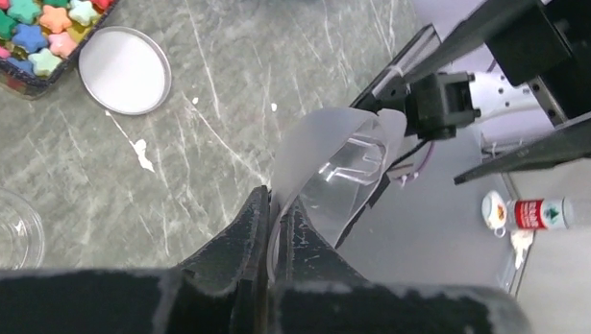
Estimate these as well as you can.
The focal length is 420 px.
In this photo, of the point at (142, 183) and the point at (401, 33), the more distant one is the point at (401, 33).
In this photo, of the point at (132, 221) and the point at (467, 95), the more distant one is the point at (467, 95).
In this photo, of the point at (33, 27) and the point at (106, 42), the more distant one is the point at (106, 42).
The point at (554, 255) is at a depth of 109.2 centimetres.
